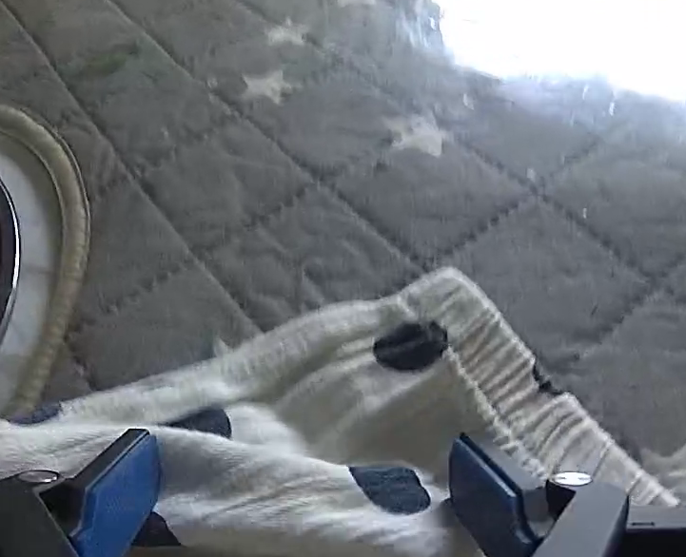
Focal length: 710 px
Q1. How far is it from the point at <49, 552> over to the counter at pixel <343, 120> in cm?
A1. I can't tell, because I don't see any counter.

Q2. Tell me the distance between the point at <203, 430> and the point at <465, 281>. Measure in cm.
A2. 9.5 centimeters

Q3. Please report the distance between the lens and the waistband at pixel <503, 367>. Measure in cm.
A3. 18.6 centimeters

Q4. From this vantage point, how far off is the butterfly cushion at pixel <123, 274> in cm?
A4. I can't answer that: there isn't a butterfly cushion in the photo.

